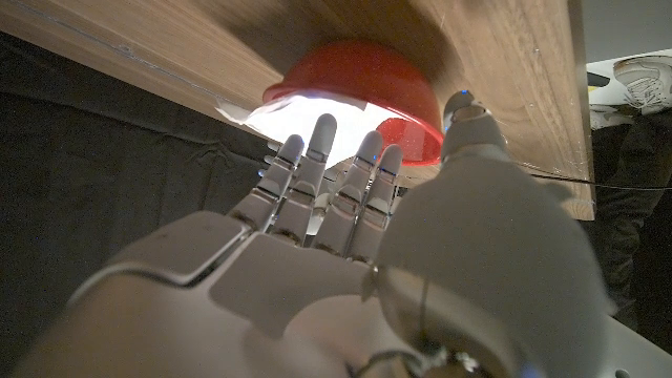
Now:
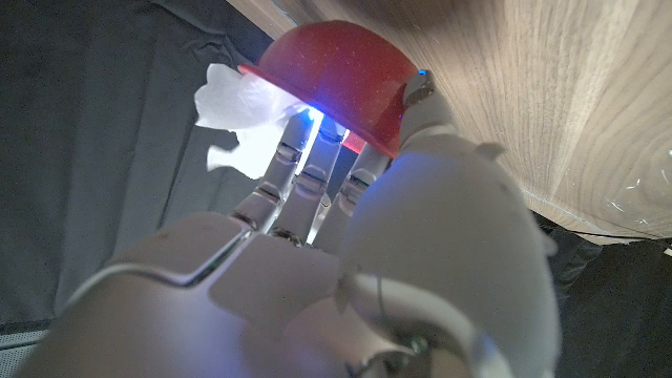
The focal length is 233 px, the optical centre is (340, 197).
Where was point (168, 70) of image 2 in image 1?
[178, 179]
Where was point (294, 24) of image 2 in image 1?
hidden
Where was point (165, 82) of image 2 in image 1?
[176, 188]
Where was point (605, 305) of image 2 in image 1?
out of view
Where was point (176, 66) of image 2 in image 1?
[184, 174]
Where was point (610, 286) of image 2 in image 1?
out of view
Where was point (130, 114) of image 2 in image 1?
[150, 219]
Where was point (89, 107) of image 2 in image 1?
[120, 221]
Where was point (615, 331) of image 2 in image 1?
out of view
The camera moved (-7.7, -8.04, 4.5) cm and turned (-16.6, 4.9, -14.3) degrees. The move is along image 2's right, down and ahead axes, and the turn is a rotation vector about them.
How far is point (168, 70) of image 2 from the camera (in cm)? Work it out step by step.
In image 1: (178, 179)
Lens distortion: small, but non-square pixels can throw off triangulation
Depth by eye ≈ 48.4 cm
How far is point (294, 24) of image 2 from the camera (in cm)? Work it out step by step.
In image 1: hidden, so can't triangulate
Depth by eye ≈ 36.2 cm
